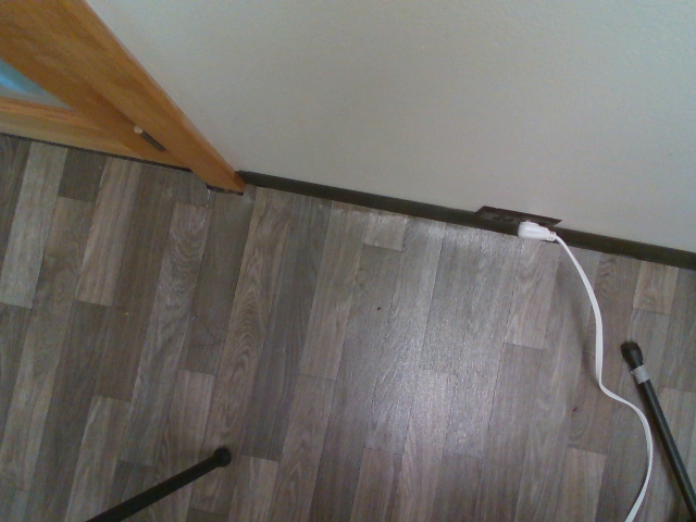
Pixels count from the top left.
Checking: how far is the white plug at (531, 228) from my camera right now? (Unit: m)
It's roughly 1.053 m from the lens.

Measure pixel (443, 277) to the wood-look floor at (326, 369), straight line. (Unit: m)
Around 0.253 m.

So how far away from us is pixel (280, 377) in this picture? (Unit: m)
I'd estimate 1.127 m.

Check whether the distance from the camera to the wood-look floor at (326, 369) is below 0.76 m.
no

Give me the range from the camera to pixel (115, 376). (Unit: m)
Maybe 1.138 m.

